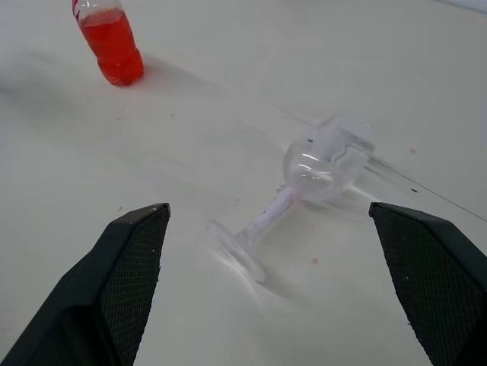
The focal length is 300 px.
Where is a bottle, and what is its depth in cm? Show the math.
Position in the image: (102, 19)
Edge pixels: (90, 47), (130, 29)
Apparent span = √((130 - 90)² + (47 - 29)²) = 44 px
Real span ≈ 5.6 cm
Depth = focal length × real span / apparent span = 300 × 5.6 / 44 = 38.2 cm
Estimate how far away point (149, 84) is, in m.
0.423
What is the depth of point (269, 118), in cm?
36.6
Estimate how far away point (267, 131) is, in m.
0.352
